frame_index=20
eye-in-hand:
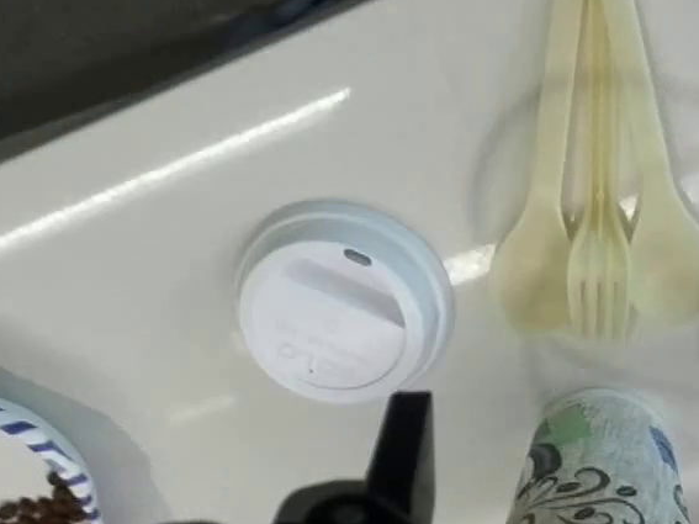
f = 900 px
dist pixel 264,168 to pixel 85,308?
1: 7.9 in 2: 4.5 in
2
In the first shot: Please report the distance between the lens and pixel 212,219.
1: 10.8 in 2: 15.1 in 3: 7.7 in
2
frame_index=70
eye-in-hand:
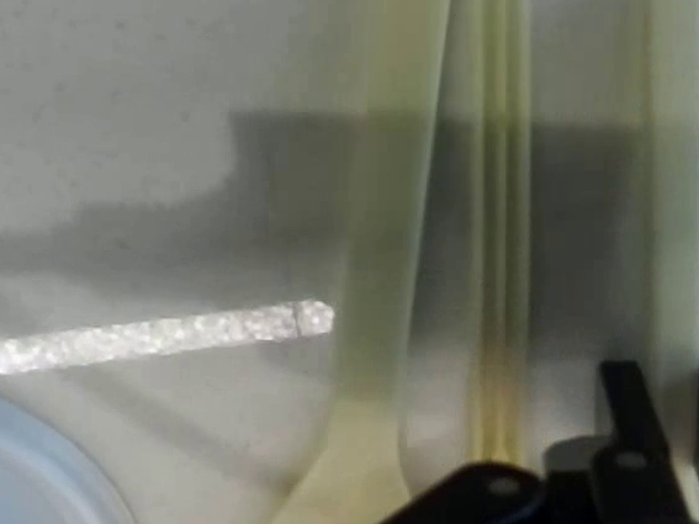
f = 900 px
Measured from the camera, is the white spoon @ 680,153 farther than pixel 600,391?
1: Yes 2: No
2
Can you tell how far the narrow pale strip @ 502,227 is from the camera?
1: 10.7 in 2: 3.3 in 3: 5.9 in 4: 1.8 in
3
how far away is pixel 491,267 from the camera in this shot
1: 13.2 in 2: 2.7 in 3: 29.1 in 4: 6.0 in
4
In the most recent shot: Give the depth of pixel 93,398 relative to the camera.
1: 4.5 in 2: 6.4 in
2
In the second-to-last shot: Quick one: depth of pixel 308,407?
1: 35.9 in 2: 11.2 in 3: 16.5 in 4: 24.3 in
3
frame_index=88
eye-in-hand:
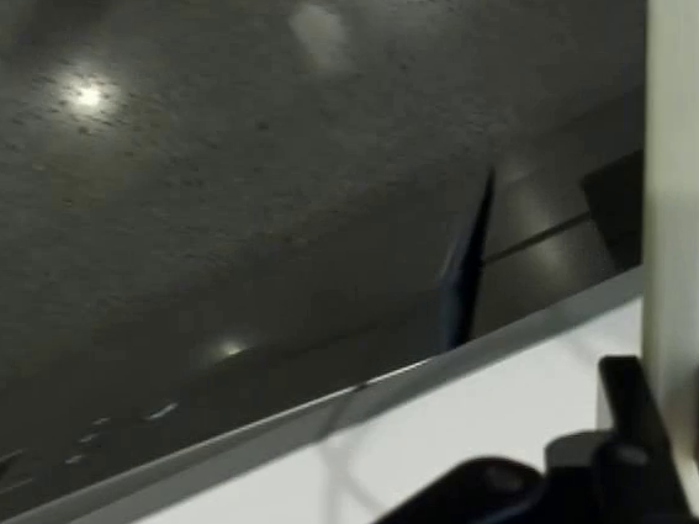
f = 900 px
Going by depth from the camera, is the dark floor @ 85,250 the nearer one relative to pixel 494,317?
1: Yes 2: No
2
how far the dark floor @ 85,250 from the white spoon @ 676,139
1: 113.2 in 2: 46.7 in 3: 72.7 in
2
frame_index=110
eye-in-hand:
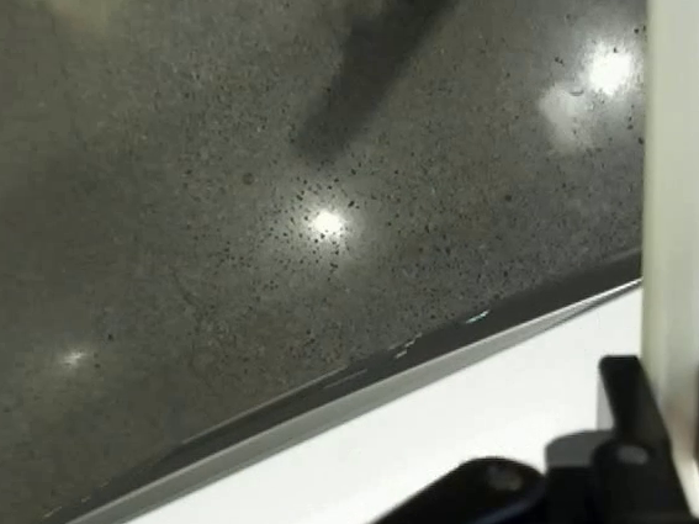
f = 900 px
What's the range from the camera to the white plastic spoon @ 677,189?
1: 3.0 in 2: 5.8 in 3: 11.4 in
2
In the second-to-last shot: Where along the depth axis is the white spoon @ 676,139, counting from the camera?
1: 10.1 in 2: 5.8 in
2
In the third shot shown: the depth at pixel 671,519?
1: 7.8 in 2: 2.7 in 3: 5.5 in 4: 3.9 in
4
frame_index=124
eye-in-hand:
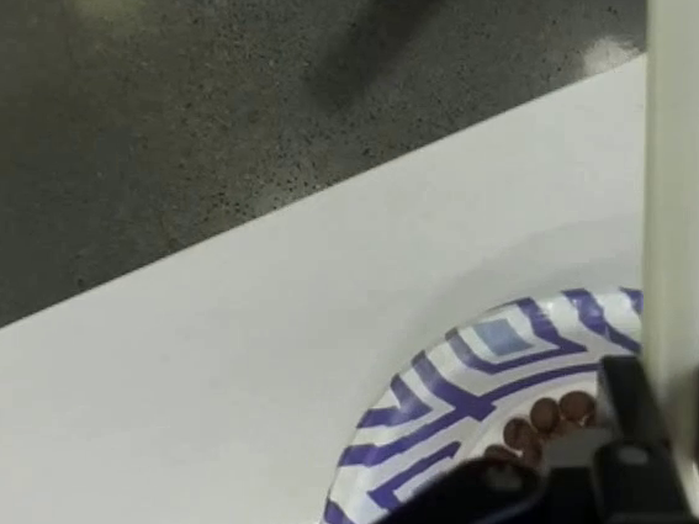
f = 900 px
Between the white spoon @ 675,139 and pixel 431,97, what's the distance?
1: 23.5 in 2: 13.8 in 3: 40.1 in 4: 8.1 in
3
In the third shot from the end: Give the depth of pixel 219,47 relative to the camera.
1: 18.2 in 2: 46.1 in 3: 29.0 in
2
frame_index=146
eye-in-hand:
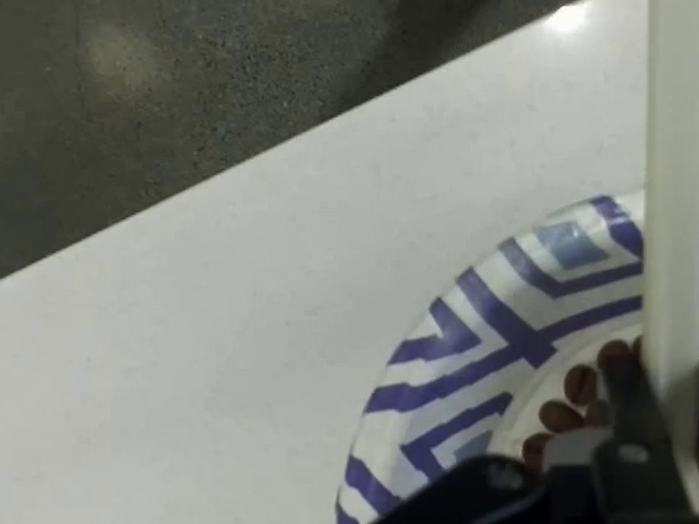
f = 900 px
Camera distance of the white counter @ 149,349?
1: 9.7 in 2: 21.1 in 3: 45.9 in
1
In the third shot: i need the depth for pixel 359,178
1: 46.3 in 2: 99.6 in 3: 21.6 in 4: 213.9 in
1
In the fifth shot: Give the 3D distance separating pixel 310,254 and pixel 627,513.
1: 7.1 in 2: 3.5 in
1
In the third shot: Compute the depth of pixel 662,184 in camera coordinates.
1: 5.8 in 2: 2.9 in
1
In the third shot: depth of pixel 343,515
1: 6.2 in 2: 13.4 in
2
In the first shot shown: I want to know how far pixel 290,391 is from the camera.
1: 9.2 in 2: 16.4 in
2
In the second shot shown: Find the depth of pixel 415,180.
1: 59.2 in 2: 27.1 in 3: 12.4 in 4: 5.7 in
4
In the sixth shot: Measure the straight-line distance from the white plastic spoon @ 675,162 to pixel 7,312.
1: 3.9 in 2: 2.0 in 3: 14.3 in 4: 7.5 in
4
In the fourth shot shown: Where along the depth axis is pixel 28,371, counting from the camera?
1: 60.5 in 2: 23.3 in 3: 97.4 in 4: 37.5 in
1
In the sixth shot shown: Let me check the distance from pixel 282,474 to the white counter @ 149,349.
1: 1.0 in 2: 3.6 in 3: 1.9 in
3
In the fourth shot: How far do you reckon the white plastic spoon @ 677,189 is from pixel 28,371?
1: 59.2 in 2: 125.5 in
1
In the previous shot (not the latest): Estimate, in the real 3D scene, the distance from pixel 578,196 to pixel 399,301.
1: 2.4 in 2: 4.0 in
1
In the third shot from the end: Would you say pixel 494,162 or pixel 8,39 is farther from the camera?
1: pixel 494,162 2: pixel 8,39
2
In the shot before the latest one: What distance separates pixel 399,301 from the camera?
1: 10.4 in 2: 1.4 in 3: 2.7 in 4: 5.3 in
1
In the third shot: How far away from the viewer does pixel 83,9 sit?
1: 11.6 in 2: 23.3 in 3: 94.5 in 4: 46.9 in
4
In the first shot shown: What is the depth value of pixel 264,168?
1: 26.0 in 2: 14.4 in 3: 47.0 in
2
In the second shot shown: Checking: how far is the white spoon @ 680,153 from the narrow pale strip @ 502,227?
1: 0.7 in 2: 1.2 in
2
